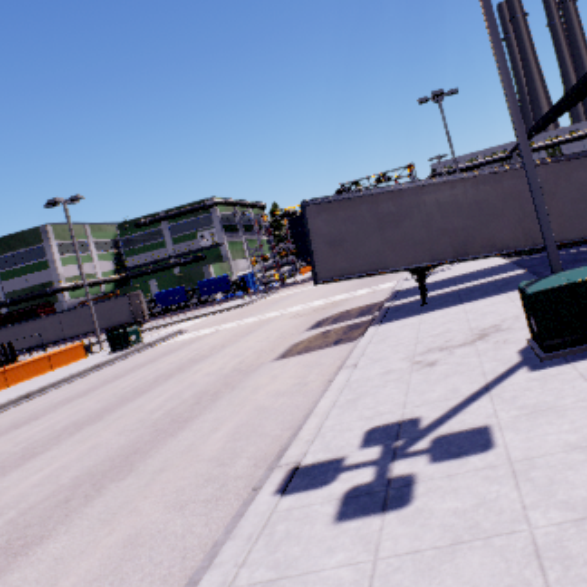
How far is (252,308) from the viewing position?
149 ft

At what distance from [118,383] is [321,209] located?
1037 cm

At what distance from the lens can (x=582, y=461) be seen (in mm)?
5247

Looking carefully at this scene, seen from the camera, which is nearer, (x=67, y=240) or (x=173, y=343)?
(x=173, y=343)

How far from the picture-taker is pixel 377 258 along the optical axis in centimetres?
1875

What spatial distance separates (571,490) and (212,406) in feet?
32.9

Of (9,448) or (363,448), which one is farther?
(9,448)

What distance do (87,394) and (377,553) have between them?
19420mm

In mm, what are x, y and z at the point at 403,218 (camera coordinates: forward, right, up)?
(18376, 3617, 2473)

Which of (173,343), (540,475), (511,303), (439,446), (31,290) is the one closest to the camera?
(540,475)

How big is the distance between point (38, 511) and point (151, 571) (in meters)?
4.17

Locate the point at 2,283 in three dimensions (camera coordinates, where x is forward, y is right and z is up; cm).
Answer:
(8038, -3643, 181)

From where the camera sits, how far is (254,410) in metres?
12.4

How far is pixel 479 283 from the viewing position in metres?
20.1

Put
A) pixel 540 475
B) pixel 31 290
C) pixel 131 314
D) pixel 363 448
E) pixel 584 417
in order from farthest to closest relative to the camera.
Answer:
pixel 31 290 → pixel 131 314 → pixel 363 448 → pixel 584 417 → pixel 540 475

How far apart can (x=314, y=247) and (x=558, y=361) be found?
1160 cm

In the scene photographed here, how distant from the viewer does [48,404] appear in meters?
22.7

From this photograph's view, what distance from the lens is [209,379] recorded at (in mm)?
17961

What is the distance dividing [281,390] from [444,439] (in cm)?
695

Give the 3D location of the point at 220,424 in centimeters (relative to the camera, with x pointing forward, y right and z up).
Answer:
(1203, -134, -252)

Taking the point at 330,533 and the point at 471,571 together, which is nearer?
the point at 471,571

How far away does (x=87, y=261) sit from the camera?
84.6 metres

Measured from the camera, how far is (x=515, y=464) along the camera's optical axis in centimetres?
562
